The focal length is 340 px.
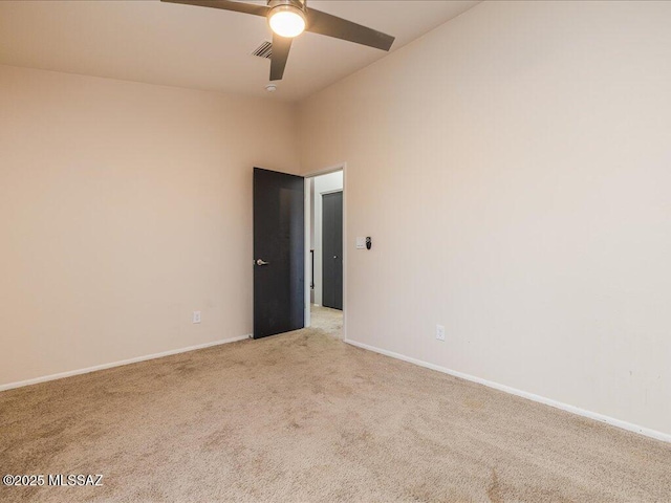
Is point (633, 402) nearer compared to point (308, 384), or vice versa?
point (633, 402)

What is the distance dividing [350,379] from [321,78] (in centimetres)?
306

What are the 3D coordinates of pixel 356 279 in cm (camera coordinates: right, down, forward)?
(23, 30, 367)

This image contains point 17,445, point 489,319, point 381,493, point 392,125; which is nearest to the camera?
point 381,493

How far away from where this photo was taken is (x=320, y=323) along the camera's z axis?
15.5 ft

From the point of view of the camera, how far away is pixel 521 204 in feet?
7.86

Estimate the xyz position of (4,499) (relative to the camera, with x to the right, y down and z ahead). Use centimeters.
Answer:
(-144, 108, 147)

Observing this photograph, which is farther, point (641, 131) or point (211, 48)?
point (211, 48)

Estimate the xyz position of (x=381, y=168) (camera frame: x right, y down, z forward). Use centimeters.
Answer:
(46, -84, 338)

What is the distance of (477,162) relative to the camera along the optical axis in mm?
2635

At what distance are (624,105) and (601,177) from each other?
16.5 inches

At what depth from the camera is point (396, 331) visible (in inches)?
129

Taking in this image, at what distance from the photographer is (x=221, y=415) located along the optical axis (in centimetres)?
220

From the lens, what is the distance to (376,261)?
3.46 meters

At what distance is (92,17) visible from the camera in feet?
7.86

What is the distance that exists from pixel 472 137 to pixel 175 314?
10.8 ft

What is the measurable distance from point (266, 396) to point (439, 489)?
4.46ft

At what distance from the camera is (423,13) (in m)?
2.60

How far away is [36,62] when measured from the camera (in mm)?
2803

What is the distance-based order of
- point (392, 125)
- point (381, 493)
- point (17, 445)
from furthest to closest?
point (392, 125) > point (17, 445) > point (381, 493)

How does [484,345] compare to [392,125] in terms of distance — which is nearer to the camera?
[484,345]

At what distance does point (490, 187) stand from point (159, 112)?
10.6 ft

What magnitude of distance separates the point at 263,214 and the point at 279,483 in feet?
9.60
